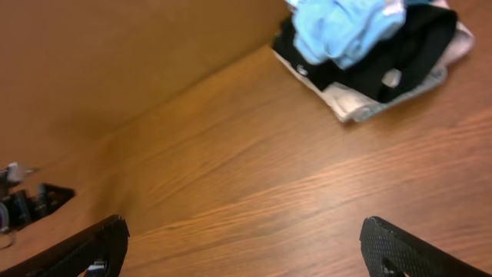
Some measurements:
As viewed from the wrist camera, by how much is the blue cloth at [342, 26] above or below the gripper's line?
[1] down 6.8 centimetres [2] up 6.8 centimetres
2

Looking at this frame, should the TCP go left to align with the blue cloth at [342, 26]?
[1] Yes [2] No
2

Tell me how much farther the gripper must advance to line up with the blue cloth at [342, 26].
[1] 22.3 centimetres [2] 34.5 centimetres
2

